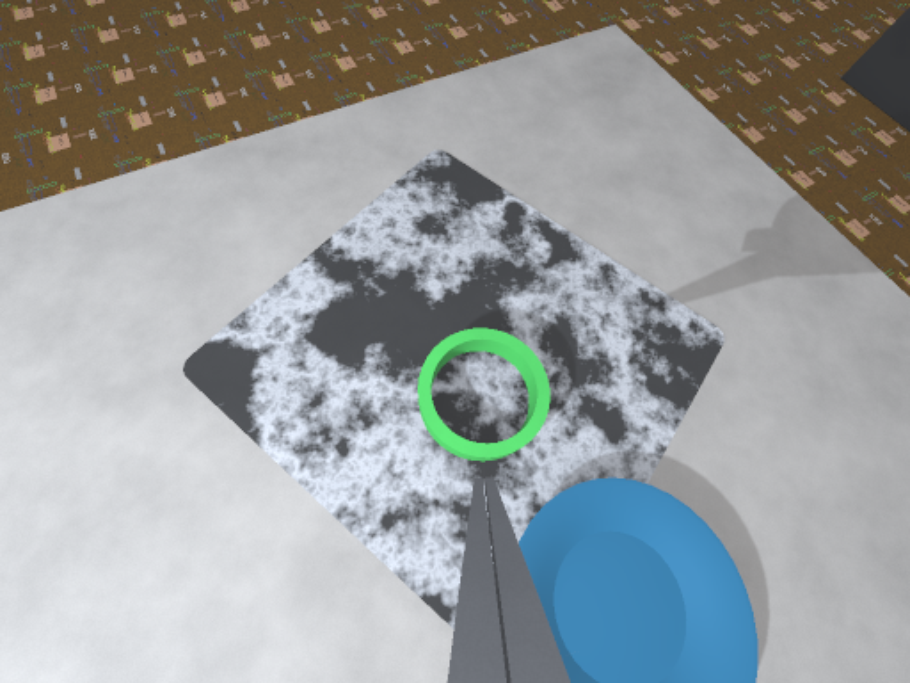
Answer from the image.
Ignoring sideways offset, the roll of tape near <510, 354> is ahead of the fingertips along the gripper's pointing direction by 146 mm.
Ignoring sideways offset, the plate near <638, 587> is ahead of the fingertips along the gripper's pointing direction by 67 mm.
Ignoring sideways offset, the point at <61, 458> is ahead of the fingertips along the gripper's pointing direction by 93 mm.
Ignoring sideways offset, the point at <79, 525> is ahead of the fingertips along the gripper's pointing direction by 71 mm.
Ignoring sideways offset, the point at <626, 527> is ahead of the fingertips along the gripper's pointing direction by 86 mm.
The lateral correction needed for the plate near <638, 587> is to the right.
